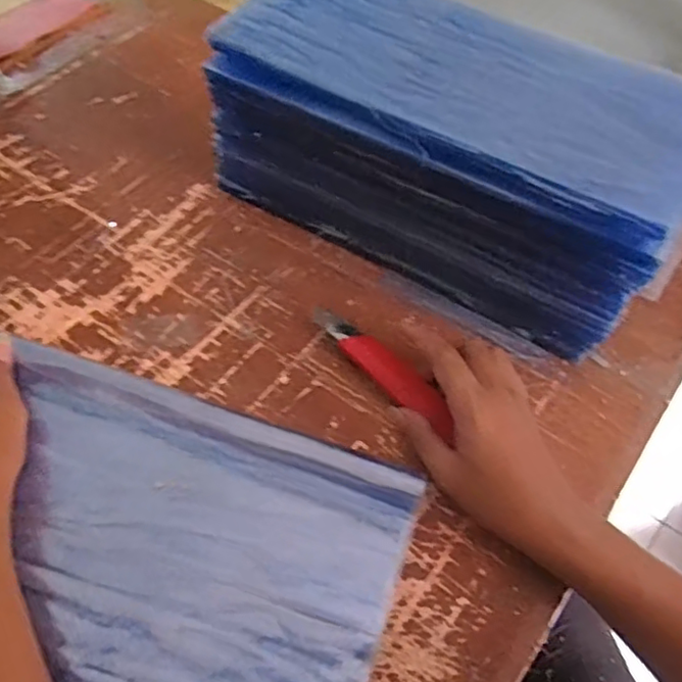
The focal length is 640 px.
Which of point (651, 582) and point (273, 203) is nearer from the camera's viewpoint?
point (651, 582)

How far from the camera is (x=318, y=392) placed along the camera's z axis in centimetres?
51.0

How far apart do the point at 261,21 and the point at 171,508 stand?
38.1 centimetres

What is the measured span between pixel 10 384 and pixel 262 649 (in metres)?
0.260

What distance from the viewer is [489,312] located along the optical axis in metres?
0.546

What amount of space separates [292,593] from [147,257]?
12.89 inches

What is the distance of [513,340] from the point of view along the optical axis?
53.7 centimetres

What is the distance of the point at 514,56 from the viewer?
501 mm

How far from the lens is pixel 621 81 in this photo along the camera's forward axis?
47.8cm

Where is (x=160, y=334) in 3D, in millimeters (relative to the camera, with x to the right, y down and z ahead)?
(-151, -5, 534)

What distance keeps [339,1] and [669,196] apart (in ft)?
1.012

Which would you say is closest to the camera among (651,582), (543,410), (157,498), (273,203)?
(651,582)

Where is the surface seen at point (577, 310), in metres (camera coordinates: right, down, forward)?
(0.179, -0.022, 0.491)

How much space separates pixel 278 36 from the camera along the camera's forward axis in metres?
0.514

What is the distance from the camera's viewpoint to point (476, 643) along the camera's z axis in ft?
1.340

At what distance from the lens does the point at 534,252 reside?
484 millimetres

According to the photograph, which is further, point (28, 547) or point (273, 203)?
point (273, 203)

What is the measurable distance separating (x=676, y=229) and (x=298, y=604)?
0.339 metres

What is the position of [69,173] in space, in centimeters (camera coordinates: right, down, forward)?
(-27.1, -16.7, 64.6)

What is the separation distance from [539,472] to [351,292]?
0.739 ft

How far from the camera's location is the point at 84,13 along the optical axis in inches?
32.76

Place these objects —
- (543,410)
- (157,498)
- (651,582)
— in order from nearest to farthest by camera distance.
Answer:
(651,582) < (157,498) < (543,410)

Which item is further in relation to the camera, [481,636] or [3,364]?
[3,364]
